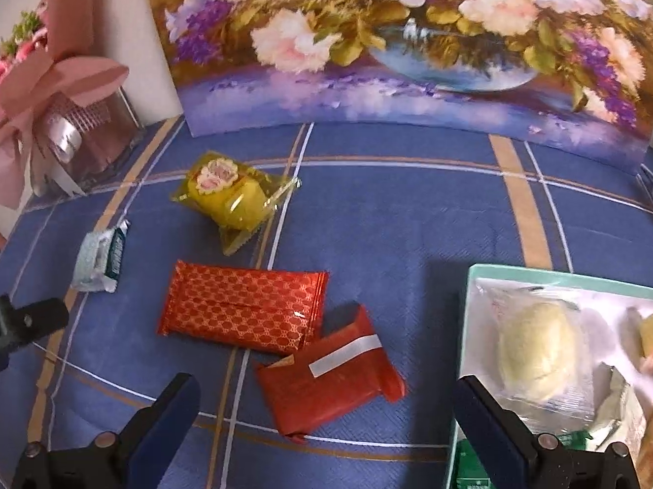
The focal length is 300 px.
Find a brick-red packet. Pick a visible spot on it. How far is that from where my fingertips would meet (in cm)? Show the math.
Where the fingertips would meet: pixel (325, 369), depth ≈ 12.9 cm
Brick-red packet: pixel (344, 370), depth ≈ 15.4 cm
Forward = object depth - fingertip depth = 15.4 - 12.9 = 2.5 cm
Right of the fingertips ≈ 1.0 cm
Down from the fingertips ≈ 0.7 cm
Total distance = sqrt(forward^2 + right^2 + down^2) = sqrt(2.5^2 + 1.0^2 + 0.7^2) = 2.8 cm
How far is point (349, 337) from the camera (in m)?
0.161
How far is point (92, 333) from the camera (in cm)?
22.0
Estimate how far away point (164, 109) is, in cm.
36.9
